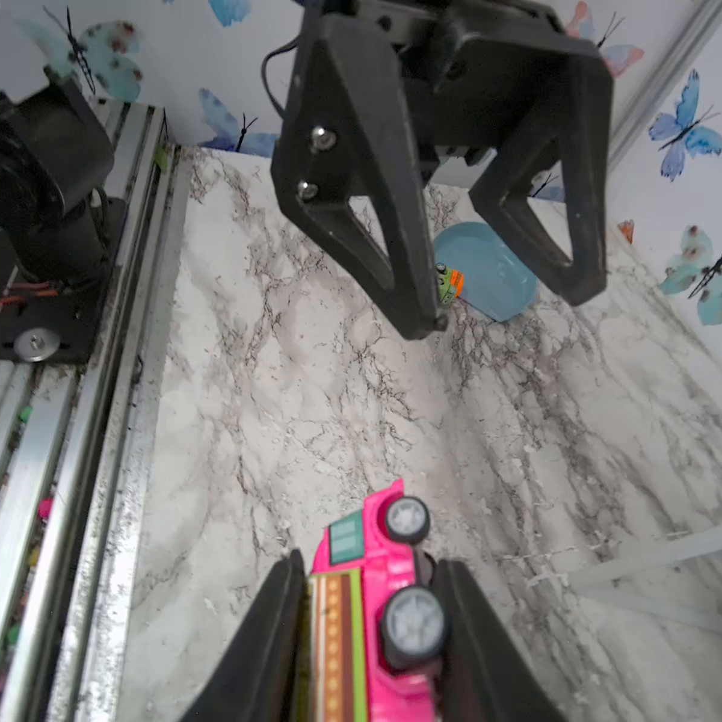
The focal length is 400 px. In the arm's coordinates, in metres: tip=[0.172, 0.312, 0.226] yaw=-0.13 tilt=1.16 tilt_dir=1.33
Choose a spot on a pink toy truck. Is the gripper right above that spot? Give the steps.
Pink toy truck: pixel (374, 600)
Spot straight below the gripper: (363, 589)
Error right in the image ≈ -0.001 m
Error up in the image ≈ -0.004 m
Image right, in the arm's axes = (cos(yaw), sin(yaw)) = (cos(-0.13), sin(-0.13)) = (0.992, -0.130)
Image up, in the arm's axes = (-sin(yaw), cos(yaw)) = (0.130, 0.992)
Move = error right × image right + error up × image up = -0.001 × (0.992, -0.130) + (-0.004) × (0.130, 0.992) = (-0.002, -0.004) m
New position = tip + move = (0.172, 0.312) + (-0.002, -0.004) = (0.170, 0.308) m
Distance to move = √((-0.002)² + (-0.004)²) = 0.004 m
Lined up (within 0.02 m)? 0.004 < 0.02, so yes
